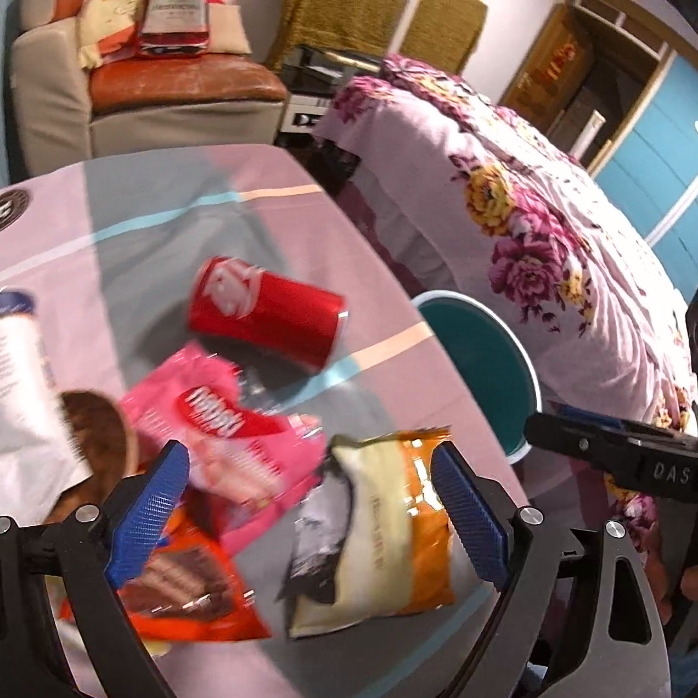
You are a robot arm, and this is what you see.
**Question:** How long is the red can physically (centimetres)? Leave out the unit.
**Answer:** 9.0

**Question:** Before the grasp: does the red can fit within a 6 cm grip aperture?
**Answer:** yes

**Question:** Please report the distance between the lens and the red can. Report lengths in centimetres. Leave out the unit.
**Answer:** 19.0

